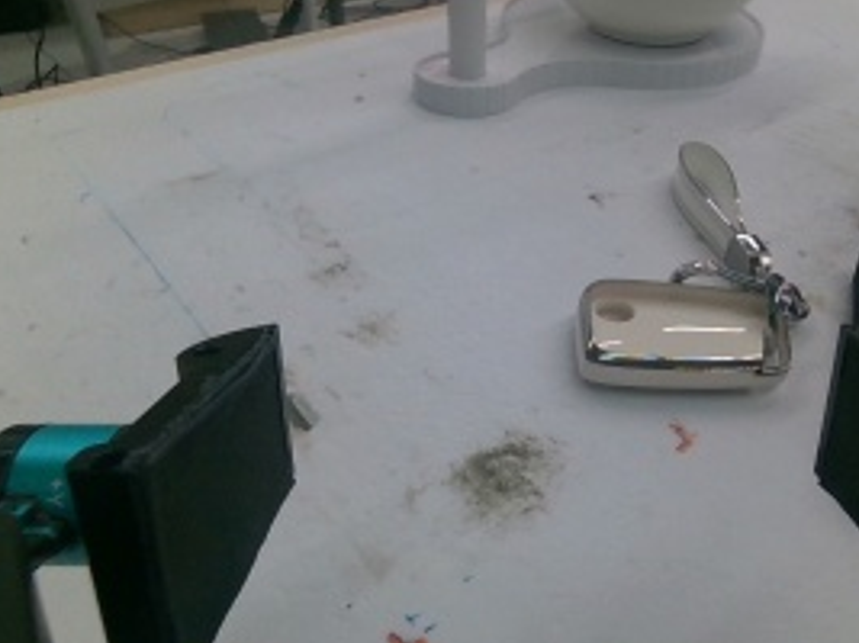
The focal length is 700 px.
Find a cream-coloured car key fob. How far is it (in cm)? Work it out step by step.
Pixel: (670, 335)
Edge pixels: (577, 334), (786, 334)
Size in pixels = 786 − 577 = 209 px
True size ≈ 6.8 cm
Distance = focal length × true size ÷ size in pixels = 700 × 6.8 ÷ 209 = 22.8 cm
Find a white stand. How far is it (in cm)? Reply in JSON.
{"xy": [542, 56], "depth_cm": 40.0}
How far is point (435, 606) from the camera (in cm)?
16.5
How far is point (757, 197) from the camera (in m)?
0.314
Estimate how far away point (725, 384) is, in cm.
21.4
